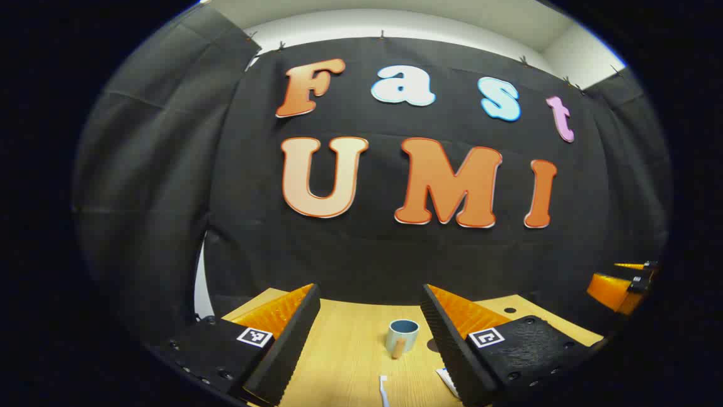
Operator: Camera distance of the point at 402,270 (mm)? Tell me briefly.
Robot: Roughly 666 mm.
Operator: Distance of the point at 334,128 from the lens (mm)? Answer in a sentence.
Robot: It's 698 mm away.
Operator: Report the depth value at the point at 307,89. [mm] Tell me briefly.
Robot: Around 737 mm.
Operator: How far away does the point at 535,233 sit from the point where this was shot (mm)? Answer in a sentence.
Robot: I'd estimate 555 mm.
Operator: How much distance lies between the point at 334,128 and the point at 307,89, point to point (mm)? Tell me briefly.
Robot: Somewhere around 291 mm.
